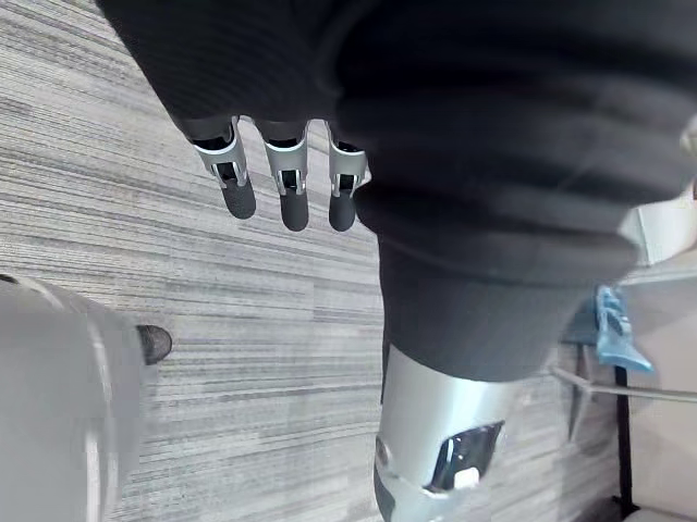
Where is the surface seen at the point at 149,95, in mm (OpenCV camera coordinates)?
(-345, -294, 550)

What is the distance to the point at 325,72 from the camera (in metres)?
0.061

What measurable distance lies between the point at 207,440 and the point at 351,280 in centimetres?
41.5

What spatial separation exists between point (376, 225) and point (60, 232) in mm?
586

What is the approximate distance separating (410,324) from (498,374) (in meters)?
0.023

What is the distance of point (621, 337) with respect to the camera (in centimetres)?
107.1

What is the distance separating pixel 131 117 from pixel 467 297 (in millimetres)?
655

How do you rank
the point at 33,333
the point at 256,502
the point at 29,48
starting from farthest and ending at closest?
1. the point at 256,502
2. the point at 29,48
3. the point at 33,333

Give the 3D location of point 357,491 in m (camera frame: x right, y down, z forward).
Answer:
(0.002, 0.485, 0.727)

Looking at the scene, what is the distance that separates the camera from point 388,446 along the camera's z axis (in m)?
0.094

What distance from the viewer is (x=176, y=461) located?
529mm

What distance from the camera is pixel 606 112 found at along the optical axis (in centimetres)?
4.6

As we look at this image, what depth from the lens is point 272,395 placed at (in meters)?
0.631

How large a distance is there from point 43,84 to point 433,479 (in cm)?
69.1

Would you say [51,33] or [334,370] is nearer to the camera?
[51,33]

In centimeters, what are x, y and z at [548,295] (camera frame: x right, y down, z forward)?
(3.7, 0.5, 6.4)

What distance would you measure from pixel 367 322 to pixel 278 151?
2.192 ft

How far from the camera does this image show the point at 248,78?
71 mm

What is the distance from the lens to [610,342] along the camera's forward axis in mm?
1047

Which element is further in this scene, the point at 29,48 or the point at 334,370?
the point at 334,370

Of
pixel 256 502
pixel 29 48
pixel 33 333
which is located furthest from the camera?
pixel 256 502

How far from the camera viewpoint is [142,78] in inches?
21.48

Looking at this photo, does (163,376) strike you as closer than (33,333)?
No
